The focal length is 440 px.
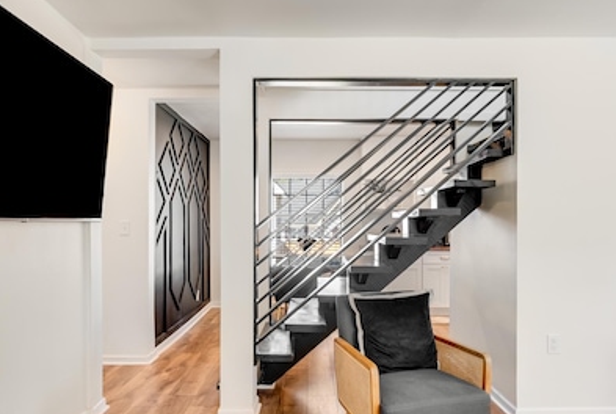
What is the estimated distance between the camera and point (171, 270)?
15.0 ft

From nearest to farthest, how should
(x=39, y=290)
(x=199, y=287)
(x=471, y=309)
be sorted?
(x=39, y=290) < (x=471, y=309) < (x=199, y=287)

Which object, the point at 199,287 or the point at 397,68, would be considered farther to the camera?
the point at 199,287

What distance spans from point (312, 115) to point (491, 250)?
2208 millimetres

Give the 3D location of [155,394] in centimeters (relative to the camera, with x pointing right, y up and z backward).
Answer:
(-113, -140, -321)

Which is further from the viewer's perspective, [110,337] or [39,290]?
[110,337]

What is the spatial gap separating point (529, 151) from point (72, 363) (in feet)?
10.4

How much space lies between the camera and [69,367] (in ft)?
8.57

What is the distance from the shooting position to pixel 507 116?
298 centimetres

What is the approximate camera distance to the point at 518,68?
2.93m

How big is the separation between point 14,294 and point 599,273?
3439 mm

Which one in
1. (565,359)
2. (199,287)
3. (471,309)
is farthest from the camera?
(199,287)

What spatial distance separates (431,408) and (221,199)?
5.73 feet

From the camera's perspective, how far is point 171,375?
11.8ft

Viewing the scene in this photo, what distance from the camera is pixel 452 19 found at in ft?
8.77

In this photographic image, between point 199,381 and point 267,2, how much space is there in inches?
110

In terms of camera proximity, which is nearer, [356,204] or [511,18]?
[511,18]

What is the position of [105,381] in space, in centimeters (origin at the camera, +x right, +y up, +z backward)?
(-164, -142, -349)

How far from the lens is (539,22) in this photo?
2705mm

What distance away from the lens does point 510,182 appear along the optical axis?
2.97 m

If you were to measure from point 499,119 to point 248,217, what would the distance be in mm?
2113

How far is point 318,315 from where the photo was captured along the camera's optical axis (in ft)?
9.93

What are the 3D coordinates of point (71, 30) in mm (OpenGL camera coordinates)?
(-1448, 1070, -2749)
